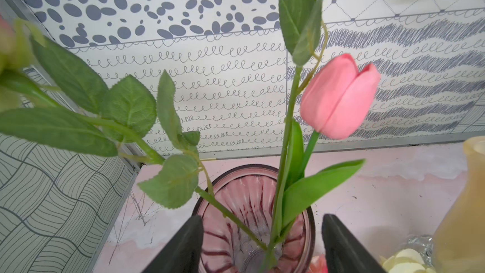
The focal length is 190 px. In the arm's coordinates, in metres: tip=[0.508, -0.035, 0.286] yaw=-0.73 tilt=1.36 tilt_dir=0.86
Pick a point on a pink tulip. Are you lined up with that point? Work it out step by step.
Pink tulip: pixel (337, 99)
Spot straight below the gripper: (272, 269)
Gap right in the picture ≈ 0.043 m
Gap up in the picture ≈ 0.037 m
Picture right, in the arm's axes = (cos(yaw), sin(yaw)) = (cos(-0.73), sin(-0.73)) = (0.745, -0.667)
Picture up, in the arm's axes = (-sin(yaw), cos(yaw)) = (0.667, 0.745)
Move = gap right × picture right + gap up × picture up = 0.043 × (0.745, -0.667) + 0.037 × (0.667, 0.745) = (0.057, -0.001) m
New position = tip + move = (0.508, -0.035) + (0.057, -0.001) = (0.565, -0.036) m
Length of the move = √(0.057² + (-0.001)²) = 0.057 m
Lined up (within 0.02 m)? 0.057 ≥ 0.02, so no
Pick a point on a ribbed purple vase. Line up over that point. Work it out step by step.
Ribbed purple vase: pixel (244, 188)
Spot straight below the gripper: (272, 269)
Gap right in the picture ≈ -0.024 m
Gap up in the picture ≈ 0.061 m
Picture right, in the arm's axes = (cos(yaw), sin(yaw)) = (cos(-0.73), sin(-0.73)) = (0.745, -0.667)
Picture up, in the arm's axes = (-sin(yaw), cos(yaw)) = (0.667, 0.745)
Move = gap right × picture right + gap up × picture up = -0.024 × (0.745, -0.667) + 0.061 × (0.667, 0.745) = (0.023, 0.061) m
New position = tip + move = (0.508, -0.035) + (0.023, 0.061) = (0.531, 0.026) m
Length of the move = √(0.023² + 0.061²) = 0.065 m
Lined up before the move (within 0.02 m)? 0.065 ≥ 0.02, so no
